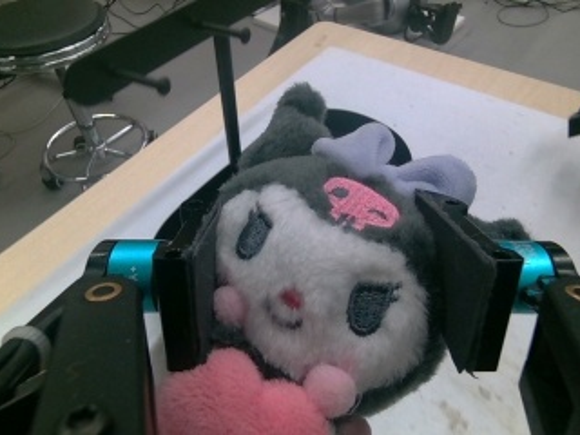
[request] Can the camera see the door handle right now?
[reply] No.
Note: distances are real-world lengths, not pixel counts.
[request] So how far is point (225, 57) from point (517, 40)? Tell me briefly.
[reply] Straight line: 208.7 cm.
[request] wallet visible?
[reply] No.
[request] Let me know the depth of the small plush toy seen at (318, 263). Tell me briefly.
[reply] I'd estimate 8.5 cm.
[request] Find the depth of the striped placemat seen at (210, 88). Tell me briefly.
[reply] The camera can't see the striped placemat from here.
